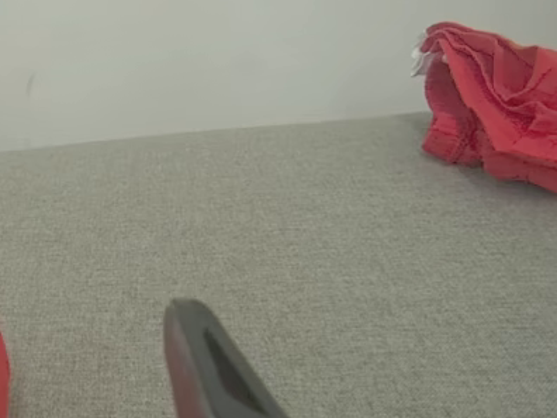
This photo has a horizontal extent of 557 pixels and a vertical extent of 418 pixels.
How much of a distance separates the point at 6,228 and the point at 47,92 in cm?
30.8

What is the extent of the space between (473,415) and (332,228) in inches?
4.64

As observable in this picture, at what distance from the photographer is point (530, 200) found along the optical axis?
36.3 centimetres

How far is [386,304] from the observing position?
28.2cm

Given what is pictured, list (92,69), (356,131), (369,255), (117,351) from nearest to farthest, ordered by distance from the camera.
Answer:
(117,351) < (369,255) < (356,131) < (92,69)

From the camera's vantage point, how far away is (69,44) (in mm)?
592

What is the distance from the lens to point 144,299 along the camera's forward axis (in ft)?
0.90

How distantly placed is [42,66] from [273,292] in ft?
1.31

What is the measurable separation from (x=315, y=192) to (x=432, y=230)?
60mm

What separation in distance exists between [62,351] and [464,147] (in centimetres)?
23.9

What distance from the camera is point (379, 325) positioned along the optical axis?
0.27 m

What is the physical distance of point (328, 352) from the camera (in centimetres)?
25.5

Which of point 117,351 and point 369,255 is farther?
point 369,255

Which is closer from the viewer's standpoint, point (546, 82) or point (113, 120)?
point (546, 82)

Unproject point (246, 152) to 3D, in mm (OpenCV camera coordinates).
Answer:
(-19, -33, 428)

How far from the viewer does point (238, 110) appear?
0.64m

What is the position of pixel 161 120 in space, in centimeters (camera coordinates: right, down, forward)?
(-10.2, -8.1, 63.1)

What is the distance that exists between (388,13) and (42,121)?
298 millimetres

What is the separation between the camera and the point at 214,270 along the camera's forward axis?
29.5cm

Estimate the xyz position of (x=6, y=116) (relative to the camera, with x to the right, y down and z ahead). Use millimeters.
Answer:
(-239, -89, 602)

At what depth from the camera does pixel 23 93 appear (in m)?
0.60

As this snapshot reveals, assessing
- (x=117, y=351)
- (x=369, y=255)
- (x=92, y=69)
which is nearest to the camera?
(x=117, y=351)
